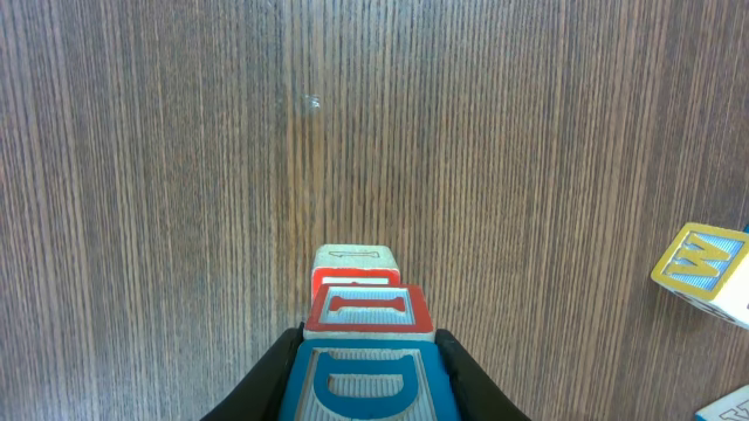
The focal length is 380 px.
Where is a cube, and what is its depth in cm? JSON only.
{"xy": [349, 263], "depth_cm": 13.3}
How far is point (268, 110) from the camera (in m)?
0.14
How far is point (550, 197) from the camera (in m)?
0.16
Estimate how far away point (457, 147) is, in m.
0.15
